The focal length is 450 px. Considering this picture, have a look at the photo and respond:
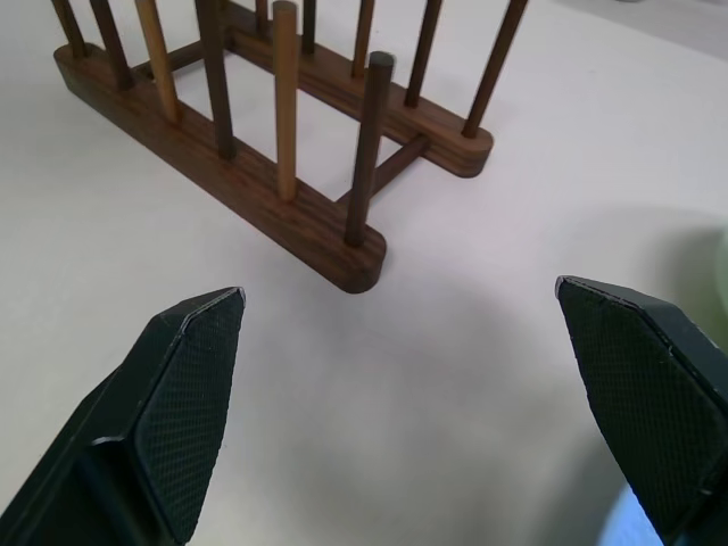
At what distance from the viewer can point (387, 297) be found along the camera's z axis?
0.613 ft

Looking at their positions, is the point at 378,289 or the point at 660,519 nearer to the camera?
the point at 660,519

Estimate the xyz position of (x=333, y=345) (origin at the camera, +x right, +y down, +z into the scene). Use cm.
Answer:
(-0.9, 2.7, 17.0)

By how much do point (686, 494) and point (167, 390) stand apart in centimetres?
7.5

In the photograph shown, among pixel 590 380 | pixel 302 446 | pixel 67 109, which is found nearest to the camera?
pixel 590 380

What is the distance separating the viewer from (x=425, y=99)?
256mm

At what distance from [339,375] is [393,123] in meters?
0.152

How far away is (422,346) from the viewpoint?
0.174 metres

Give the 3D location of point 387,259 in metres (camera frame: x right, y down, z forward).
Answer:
(0.013, -0.006, 0.200)

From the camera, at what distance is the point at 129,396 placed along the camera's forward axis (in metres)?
0.061

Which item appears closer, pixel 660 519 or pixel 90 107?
pixel 660 519

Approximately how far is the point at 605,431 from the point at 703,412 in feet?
0.083

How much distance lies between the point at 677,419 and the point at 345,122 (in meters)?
0.234

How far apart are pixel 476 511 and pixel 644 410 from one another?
87 mm

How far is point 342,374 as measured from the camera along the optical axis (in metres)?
0.163

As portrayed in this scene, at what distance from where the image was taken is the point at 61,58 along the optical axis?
235 millimetres

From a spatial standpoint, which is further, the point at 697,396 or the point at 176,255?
the point at 176,255

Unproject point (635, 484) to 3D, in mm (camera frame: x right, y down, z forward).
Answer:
(46, 35, 74)

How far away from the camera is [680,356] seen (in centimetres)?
6.5

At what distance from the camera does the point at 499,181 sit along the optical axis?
9.53 inches

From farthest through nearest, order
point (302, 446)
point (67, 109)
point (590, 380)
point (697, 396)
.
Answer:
point (67, 109) > point (302, 446) > point (590, 380) > point (697, 396)

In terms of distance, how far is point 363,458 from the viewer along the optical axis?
146 mm

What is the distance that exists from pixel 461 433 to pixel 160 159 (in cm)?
18.8
